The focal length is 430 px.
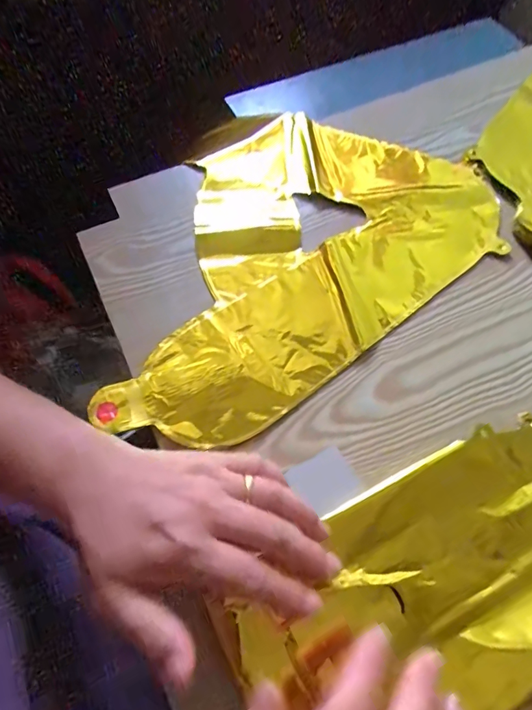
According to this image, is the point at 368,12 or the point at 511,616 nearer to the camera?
the point at 511,616

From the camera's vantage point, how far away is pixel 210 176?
0.434 meters

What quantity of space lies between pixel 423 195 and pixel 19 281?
0.369 meters

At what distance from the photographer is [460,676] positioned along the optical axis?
0.240 meters

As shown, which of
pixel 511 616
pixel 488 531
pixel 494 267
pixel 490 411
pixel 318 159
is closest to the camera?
pixel 511 616

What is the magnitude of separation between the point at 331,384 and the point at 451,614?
0.165 meters

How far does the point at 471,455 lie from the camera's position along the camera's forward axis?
303 millimetres

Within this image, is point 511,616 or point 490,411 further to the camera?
point 490,411

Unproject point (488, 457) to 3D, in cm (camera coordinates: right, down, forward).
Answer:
(15.8, 7.3, 30.4)

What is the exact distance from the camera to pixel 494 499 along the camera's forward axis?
294mm

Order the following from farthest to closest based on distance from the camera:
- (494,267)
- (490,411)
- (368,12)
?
(368,12), (494,267), (490,411)

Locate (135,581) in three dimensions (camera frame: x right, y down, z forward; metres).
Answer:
(-0.064, 0.111, 0.209)

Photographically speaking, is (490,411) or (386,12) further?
(386,12)

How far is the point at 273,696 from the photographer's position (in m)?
0.195

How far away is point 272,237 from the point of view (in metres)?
0.394

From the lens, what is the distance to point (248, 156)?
1.460 feet

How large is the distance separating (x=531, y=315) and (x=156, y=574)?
1.148ft

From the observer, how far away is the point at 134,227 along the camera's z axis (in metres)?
0.407

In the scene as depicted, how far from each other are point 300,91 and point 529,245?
371 mm

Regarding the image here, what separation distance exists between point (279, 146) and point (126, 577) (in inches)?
16.59

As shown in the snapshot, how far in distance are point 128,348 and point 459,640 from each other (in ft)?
1.067

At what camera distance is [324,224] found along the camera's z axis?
1.326 feet

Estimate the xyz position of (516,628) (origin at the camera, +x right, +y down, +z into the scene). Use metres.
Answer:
(0.149, 0.163, 0.255)
